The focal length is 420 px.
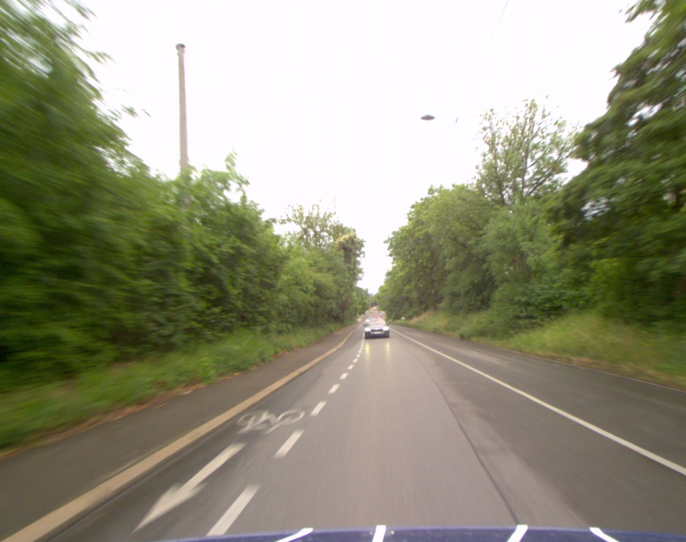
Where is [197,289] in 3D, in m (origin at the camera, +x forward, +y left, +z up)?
(12.28, 4.02, -0.56)

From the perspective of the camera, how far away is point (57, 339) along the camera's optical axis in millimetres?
6482

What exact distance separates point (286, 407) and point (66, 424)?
337cm

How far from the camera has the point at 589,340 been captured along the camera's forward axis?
12074 millimetres

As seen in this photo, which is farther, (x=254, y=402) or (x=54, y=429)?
(x=254, y=402)

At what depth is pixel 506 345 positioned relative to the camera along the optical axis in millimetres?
18960

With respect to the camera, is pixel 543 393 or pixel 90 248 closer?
pixel 90 248

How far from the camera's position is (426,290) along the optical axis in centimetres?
5596

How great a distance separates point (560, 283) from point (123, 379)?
1755 cm

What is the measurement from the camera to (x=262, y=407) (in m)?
7.89

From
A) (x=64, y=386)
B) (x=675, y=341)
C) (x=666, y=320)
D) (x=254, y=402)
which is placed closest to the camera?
(x=64, y=386)

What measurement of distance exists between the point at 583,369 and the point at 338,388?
7455mm

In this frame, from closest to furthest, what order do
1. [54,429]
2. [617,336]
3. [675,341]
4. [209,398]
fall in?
[54,429], [209,398], [675,341], [617,336]

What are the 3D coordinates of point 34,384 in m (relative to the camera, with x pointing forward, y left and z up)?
(6.40, 4.45, -1.67)

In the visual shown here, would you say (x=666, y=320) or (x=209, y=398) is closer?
(x=209, y=398)

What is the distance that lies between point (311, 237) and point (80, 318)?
31.5 m

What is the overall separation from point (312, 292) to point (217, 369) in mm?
15381

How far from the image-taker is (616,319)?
12997 mm

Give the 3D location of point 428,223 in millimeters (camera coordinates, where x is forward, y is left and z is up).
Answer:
(49207, -10239, 5540)

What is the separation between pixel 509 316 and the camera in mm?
19632

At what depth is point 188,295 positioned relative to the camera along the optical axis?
11654mm

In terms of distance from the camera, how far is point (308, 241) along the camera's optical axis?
3692 centimetres

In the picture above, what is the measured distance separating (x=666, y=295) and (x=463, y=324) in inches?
768
